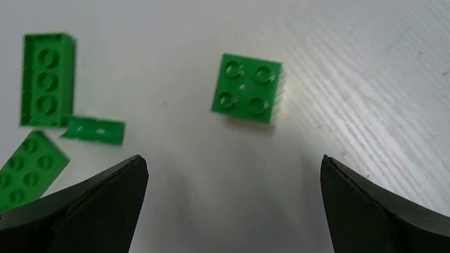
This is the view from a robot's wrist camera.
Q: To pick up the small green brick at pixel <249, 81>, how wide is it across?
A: From the image, the width of the small green brick at pixel <249, 81> is estimated at 3.1 cm.
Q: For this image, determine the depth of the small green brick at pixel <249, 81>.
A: The small green brick at pixel <249, 81> appears at a camera distance of 16.4 cm.
